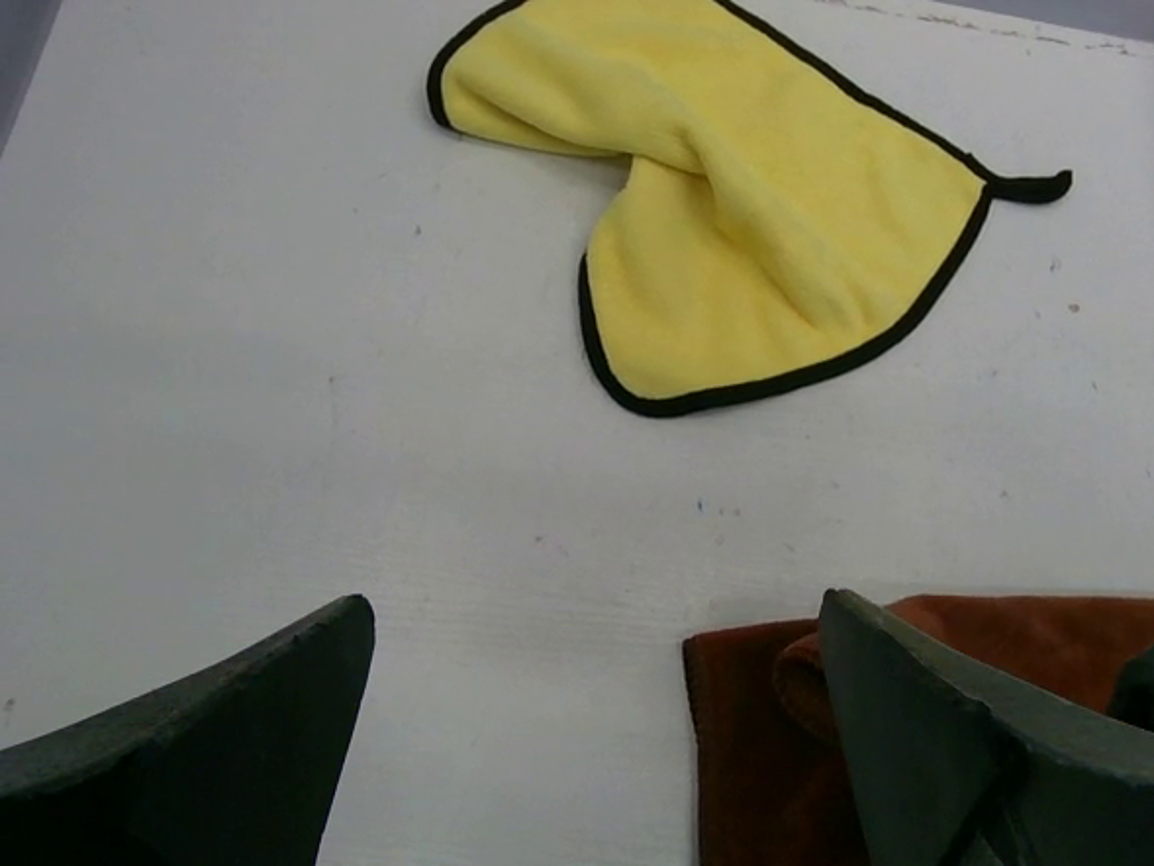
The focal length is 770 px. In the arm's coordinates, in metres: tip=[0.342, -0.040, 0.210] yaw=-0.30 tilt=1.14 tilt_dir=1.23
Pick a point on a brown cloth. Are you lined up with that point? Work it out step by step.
Brown cloth: pixel (786, 863)
Where the gripper would land if lowered vertically: (567, 663)
Error right in the image ≈ 0.092 m
Error up in the image ≈ -0.080 m
Image right, in the arm's axes = (cos(yaw), sin(yaw)) = (cos(-0.30), sin(-0.30)) = (0.955, -0.296)
Image up, in the arm's axes = (-sin(yaw), cos(yaw)) = (0.296, 0.955)
Move = error right · image right + error up · image up = 0.092 · (0.955, -0.296) + (-0.080) · (0.296, 0.955) = (0.064, -0.104) m
Goal = tip + move = (0.342, -0.040) + (0.064, -0.104) = (0.406, -0.144) m
Distance to move = √(0.064² + (-0.104)²) = 0.122 m
Lined up (within 0.02 m)? 0.122 ≥ 0.02, so no
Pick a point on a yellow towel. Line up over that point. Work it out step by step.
Yellow towel: pixel (790, 224)
Where the gripper would land if lowered vertically: (567, 663)
Error right in the image ≈ 0.104 m
Error up in the image ≈ 0.214 m
Image right, in the arm's axes = (cos(yaw), sin(yaw)) = (cos(-0.30), sin(-0.30)) = (0.955, -0.296)
Image up, in the arm's axes = (-sin(yaw), cos(yaw)) = (0.296, 0.955)
Move = error right · image right + error up · image up = 0.104 · (0.955, -0.296) + 0.214 · (0.296, 0.955) = (0.163, 0.174) m
Goal = tip + move = (0.342, -0.040) + (0.163, 0.174) = (0.505, 0.134) m
Distance to move = √(0.163² + 0.174²) = 0.238 m
Already lined up (within 0.02 m)? 0.238 ≥ 0.02, so no
